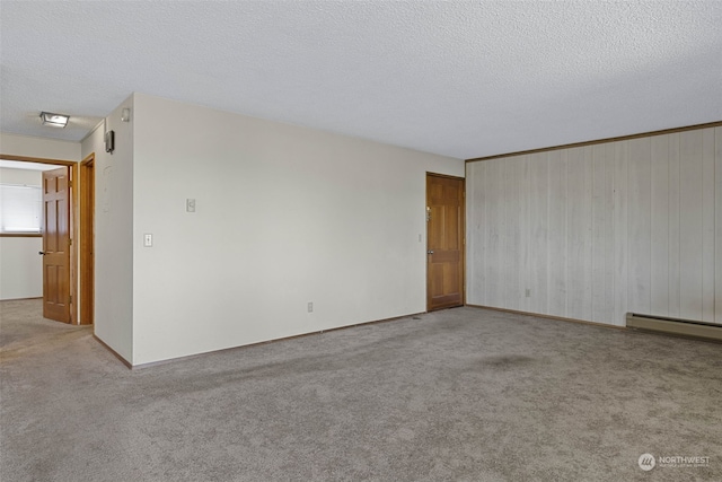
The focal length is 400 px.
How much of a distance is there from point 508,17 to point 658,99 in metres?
2.44

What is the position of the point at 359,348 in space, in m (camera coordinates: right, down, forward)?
(-0.02, 1.15, 4.29)

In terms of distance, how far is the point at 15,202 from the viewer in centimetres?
745

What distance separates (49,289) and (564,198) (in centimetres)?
755

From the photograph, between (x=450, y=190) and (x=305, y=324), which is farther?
(x=450, y=190)

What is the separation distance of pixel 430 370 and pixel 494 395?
682 millimetres

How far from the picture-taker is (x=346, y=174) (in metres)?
5.20

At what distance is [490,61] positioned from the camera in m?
2.93

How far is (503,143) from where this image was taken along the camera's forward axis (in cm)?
567

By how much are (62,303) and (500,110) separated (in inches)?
241

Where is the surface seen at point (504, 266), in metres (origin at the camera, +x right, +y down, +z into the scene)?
(2.30, 0.42, 6.42)

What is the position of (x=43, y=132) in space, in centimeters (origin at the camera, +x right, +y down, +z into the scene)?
(-390, -133, 493)

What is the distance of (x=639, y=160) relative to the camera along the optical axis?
5086 mm

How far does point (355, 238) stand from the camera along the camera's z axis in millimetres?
5320

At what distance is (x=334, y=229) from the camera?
5.07m

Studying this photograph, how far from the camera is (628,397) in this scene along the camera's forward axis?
9.73 feet

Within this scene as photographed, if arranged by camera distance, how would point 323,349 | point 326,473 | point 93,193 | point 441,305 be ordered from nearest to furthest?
point 326,473 → point 323,349 → point 93,193 → point 441,305

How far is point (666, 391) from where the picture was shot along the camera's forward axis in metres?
3.11

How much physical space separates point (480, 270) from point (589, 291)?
1690 millimetres

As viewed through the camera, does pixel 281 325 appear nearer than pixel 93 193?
Yes

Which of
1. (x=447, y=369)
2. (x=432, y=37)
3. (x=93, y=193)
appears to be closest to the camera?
(x=432, y=37)

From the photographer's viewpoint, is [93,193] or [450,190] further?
[450,190]

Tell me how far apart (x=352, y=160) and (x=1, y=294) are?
22.6ft
